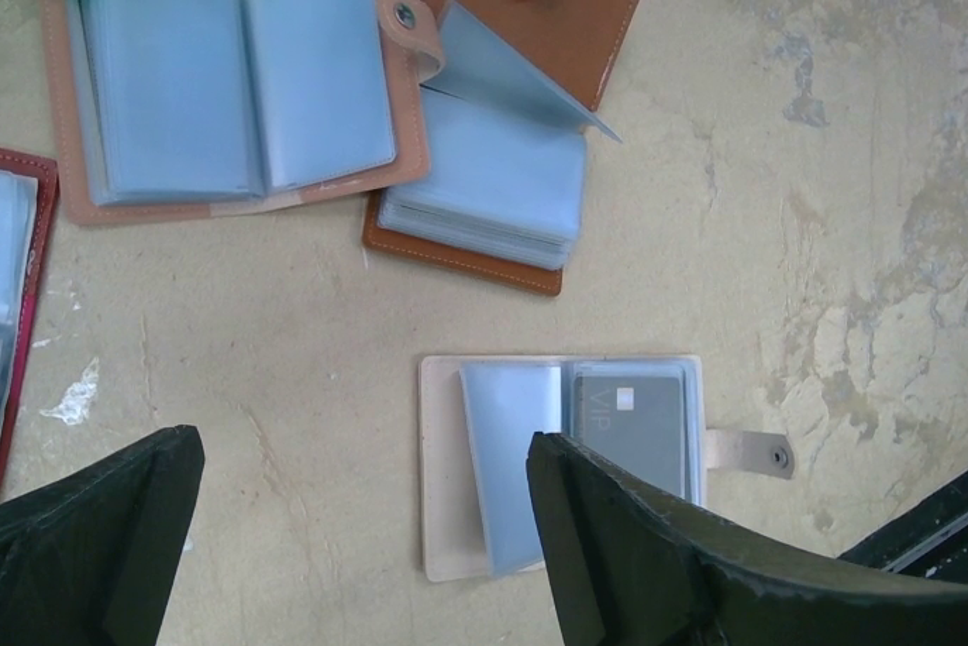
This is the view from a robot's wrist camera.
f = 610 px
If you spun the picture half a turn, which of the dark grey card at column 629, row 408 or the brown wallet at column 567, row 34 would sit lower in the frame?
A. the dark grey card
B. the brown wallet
B
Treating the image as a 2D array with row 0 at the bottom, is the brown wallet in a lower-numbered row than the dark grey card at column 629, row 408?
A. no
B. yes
A
